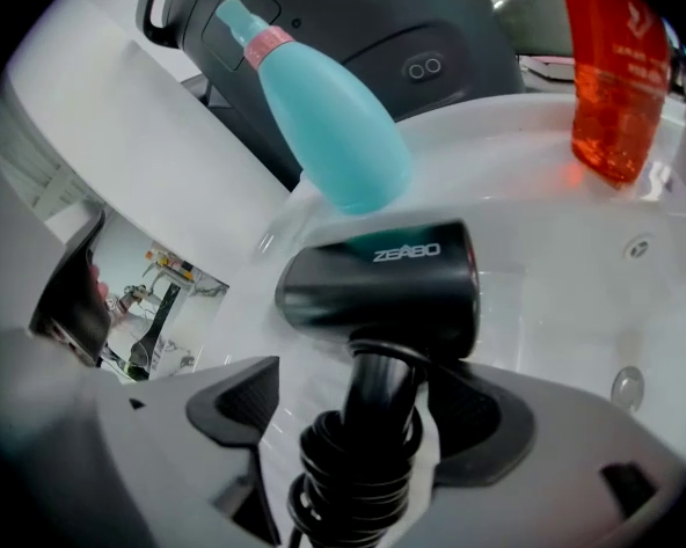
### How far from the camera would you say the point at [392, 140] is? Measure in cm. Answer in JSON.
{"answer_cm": 9.9}

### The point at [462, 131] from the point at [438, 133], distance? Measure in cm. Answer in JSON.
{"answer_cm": 2.1}

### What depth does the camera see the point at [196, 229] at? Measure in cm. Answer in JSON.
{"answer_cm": 23.6}

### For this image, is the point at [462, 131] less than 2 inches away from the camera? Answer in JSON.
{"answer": false}

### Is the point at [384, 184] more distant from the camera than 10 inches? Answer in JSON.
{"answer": false}

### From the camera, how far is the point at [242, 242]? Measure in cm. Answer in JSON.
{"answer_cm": 29.9}

